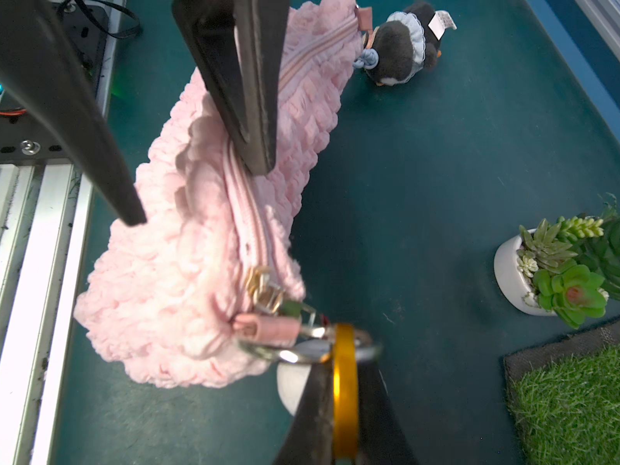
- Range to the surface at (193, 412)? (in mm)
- 215 mm
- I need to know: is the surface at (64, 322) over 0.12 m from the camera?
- yes
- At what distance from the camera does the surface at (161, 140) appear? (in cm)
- 14.2 cm
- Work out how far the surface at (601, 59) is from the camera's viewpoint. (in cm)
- 38.6 cm
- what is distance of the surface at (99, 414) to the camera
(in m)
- 0.210 m
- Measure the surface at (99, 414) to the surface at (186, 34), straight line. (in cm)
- 24.8 cm
